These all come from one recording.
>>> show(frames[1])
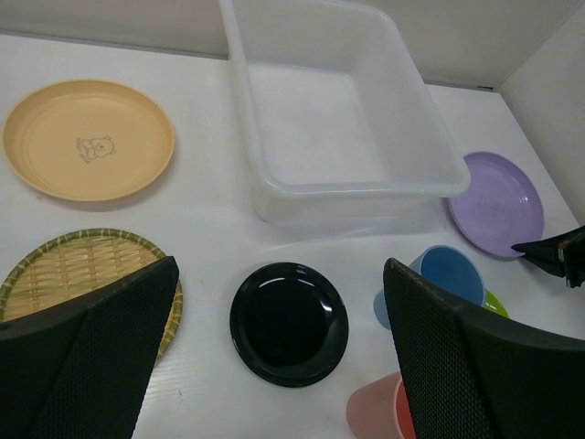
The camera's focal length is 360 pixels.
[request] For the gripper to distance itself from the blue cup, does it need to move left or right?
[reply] left
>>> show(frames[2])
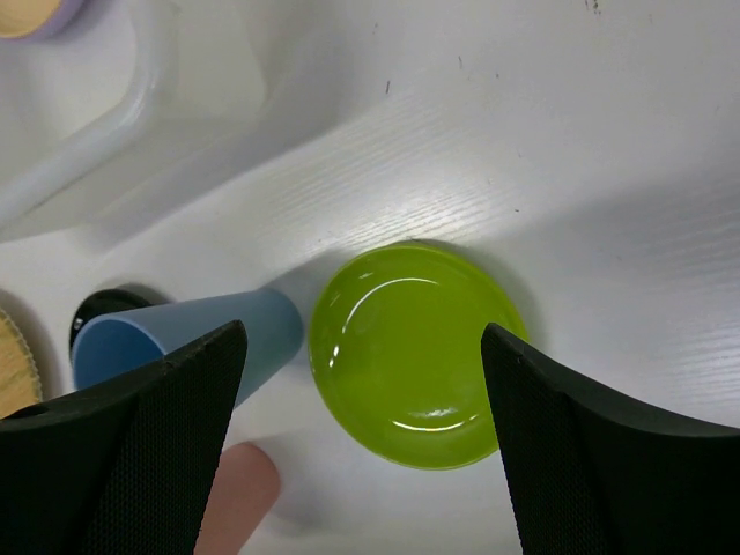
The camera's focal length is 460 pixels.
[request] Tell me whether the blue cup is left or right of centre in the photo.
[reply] left
